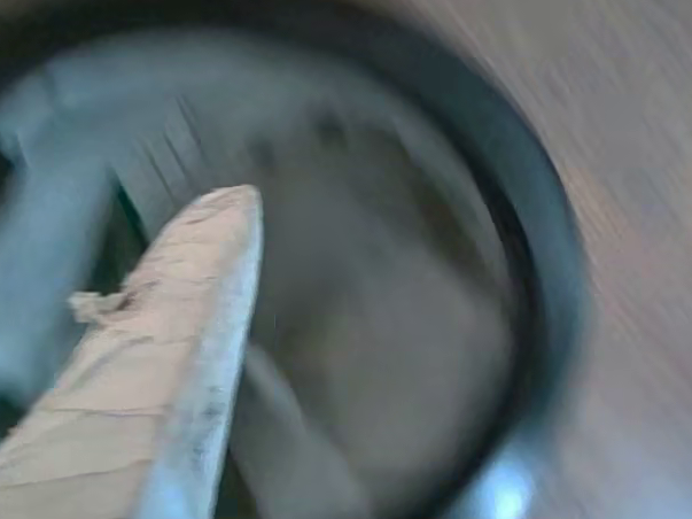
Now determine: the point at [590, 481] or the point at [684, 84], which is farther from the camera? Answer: The point at [590, 481].
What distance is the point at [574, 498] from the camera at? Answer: 662 millimeters.
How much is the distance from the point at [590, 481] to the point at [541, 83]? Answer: 363 millimeters.
